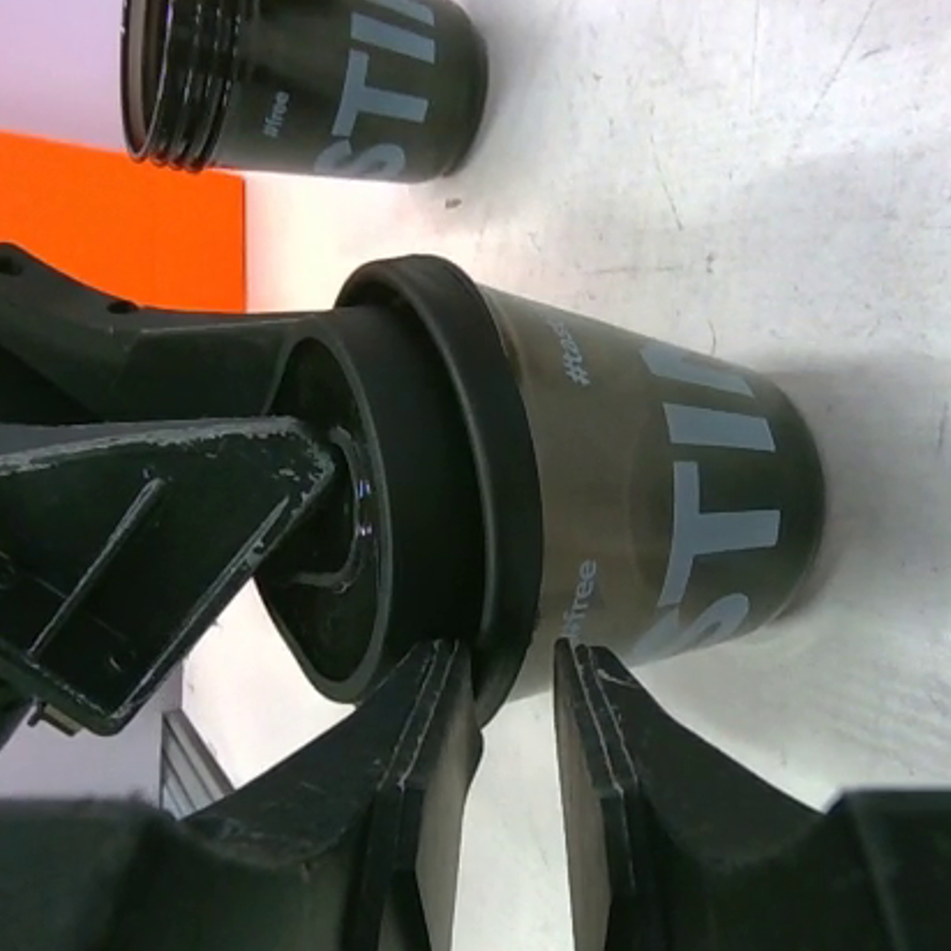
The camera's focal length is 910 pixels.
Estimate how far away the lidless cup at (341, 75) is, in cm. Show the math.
Actual size ≈ 12.3 cm
Edges: (121, 75), (488, 75)
Size in pixels = 488 - 121 = 367 px
Distance from the camera = focal length * actual size / size in pixels = 910 * 12.3 / 367 = 30.5 cm
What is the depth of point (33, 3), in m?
0.620
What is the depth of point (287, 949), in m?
0.049
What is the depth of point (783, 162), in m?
0.213
